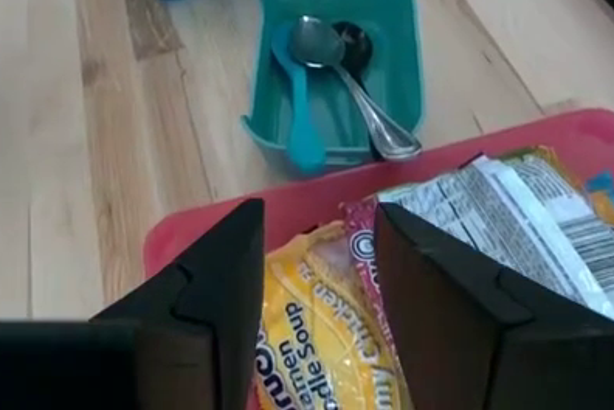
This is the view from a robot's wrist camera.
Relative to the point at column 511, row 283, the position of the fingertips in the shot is higher.
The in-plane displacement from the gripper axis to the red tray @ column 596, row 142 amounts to 15.7 cm to the right and 3.9 cm down.
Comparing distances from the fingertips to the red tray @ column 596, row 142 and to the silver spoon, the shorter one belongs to the red tray.
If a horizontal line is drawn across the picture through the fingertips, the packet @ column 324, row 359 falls below it.
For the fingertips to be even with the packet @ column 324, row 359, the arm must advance 8.6 cm.
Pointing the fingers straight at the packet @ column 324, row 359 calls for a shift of 1.3 cm to the right and 12.3 cm down.
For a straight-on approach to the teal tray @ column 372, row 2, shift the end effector 6.1 cm to the right and 1.7 cm up.
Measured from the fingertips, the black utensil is 27.9 cm away.
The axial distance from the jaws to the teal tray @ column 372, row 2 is 28.6 cm.
